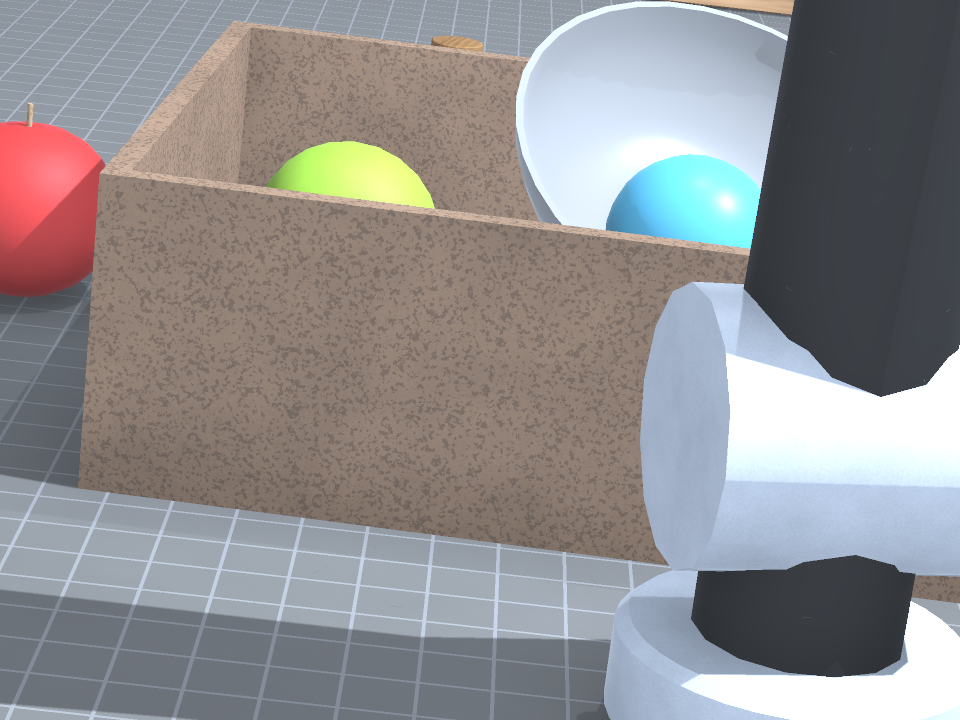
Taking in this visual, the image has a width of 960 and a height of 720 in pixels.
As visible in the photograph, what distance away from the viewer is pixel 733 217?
964 millimetres

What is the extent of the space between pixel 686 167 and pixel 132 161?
0.685 ft

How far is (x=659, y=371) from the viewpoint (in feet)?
2.629

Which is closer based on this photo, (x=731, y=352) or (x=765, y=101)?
(x=731, y=352)

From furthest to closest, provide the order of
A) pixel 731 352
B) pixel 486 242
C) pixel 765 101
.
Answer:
pixel 765 101 → pixel 486 242 → pixel 731 352

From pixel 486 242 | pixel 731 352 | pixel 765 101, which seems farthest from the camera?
pixel 765 101

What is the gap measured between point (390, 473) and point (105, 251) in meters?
0.130

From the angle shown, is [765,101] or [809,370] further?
[765,101]

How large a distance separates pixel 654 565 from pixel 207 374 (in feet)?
0.580

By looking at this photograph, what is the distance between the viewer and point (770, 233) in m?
0.749

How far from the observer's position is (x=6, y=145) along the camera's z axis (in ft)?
3.679

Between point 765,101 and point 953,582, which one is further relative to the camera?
point 765,101

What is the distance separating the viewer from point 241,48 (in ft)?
3.806

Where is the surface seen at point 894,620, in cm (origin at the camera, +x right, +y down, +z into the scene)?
(12.6, 7.9, 78.3)

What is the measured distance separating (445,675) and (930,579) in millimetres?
205

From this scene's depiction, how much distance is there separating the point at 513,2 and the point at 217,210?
1.114 metres

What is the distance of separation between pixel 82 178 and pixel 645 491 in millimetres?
406

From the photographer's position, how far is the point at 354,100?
119.1cm

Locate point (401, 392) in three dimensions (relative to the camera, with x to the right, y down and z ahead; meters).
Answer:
(-0.028, 0.012, 0.926)

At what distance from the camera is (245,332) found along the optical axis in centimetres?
92.3

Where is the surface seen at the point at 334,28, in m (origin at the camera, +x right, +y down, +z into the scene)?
(-0.103, -0.234, 1.817)

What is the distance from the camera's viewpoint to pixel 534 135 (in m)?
1.019

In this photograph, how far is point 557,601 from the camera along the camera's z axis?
2.941 ft
